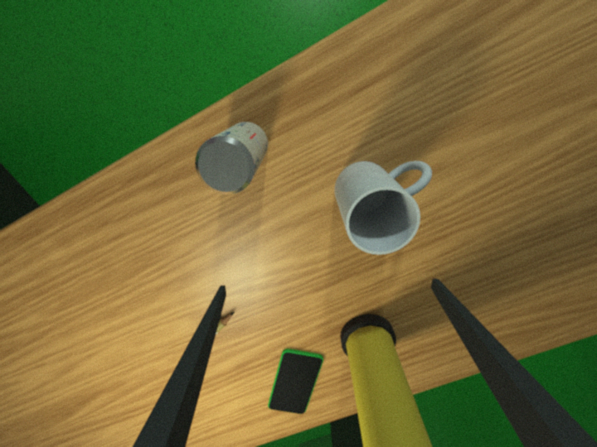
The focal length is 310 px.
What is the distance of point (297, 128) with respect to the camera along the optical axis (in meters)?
0.387

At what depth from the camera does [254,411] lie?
23.57 inches

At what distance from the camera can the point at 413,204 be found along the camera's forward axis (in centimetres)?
30.5

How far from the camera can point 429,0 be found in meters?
0.333

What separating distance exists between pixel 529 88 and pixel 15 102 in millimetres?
1460

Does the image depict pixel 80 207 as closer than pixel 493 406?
Yes

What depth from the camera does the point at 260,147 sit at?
0.325 m

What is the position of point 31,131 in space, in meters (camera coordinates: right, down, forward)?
(-0.959, -0.331, 1.104)

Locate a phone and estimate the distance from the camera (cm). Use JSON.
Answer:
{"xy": [294, 381], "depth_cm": 55.3}

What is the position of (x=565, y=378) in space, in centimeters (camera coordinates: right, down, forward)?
(136.7, 79.7, 158.1)

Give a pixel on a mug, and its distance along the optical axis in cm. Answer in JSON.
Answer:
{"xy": [380, 209], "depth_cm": 41.4}

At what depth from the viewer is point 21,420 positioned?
2.010 feet

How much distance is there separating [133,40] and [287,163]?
0.933 metres

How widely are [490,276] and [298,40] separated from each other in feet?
2.933

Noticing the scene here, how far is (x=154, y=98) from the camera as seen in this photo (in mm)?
1059

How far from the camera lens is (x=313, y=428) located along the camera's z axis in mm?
1749

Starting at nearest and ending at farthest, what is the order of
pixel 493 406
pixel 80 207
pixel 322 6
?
pixel 80 207
pixel 322 6
pixel 493 406

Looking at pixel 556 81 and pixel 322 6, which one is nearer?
pixel 556 81

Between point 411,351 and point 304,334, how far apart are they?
0.189 metres

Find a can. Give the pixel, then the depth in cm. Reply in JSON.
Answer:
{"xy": [231, 158], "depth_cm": 26.8}
